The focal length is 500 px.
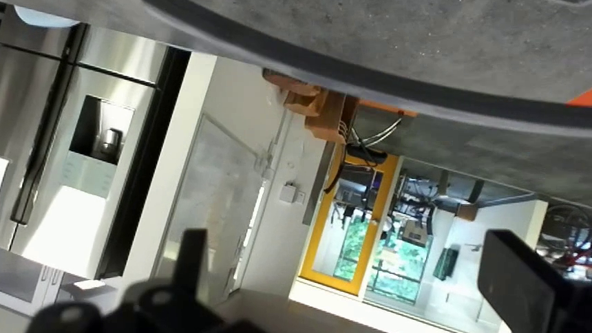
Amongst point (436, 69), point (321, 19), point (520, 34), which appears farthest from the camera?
point (436, 69)

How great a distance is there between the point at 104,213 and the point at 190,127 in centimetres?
61.9

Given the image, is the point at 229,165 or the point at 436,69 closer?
the point at 436,69

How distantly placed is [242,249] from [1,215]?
2.305 metres

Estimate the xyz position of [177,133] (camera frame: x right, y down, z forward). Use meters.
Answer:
(-0.611, -0.169, 2.573)

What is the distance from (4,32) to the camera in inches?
105.17

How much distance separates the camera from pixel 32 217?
2.497 meters

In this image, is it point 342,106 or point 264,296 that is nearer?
point 342,106

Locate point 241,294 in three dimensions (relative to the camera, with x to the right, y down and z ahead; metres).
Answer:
(-0.548, 1.274, 4.951)

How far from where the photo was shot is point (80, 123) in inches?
100.78

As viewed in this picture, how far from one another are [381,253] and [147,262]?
15.117 feet

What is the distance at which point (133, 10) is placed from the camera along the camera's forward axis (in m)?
0.985

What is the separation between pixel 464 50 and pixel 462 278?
629.2cm

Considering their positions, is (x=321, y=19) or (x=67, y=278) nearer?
(x=321, y=19)

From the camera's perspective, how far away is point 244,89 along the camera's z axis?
3247 millimetres

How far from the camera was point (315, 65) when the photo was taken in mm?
220

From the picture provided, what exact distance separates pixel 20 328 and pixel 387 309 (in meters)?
4.600

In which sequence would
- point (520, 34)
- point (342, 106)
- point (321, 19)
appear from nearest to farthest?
point (520, 34), point (321, 19), point (342, 106)

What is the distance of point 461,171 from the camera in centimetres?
673.2

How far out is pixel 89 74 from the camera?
2.585 m

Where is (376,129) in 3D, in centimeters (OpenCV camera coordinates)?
(87.4, -39.9, 568.3)

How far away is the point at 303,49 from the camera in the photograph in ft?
0.726

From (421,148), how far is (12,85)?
4.717 m
